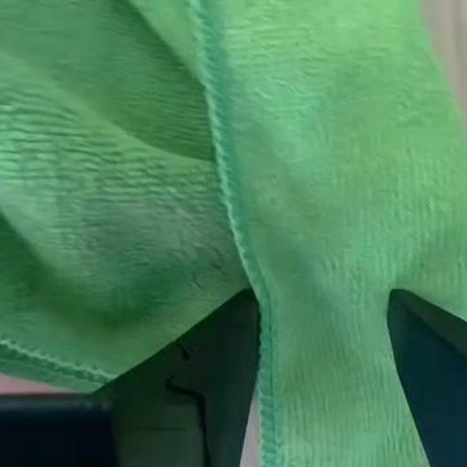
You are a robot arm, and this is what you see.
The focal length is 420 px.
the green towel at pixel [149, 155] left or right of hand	Left
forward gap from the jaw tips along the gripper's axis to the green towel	0.7 cm
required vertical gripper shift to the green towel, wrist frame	Up by 3.9 cm
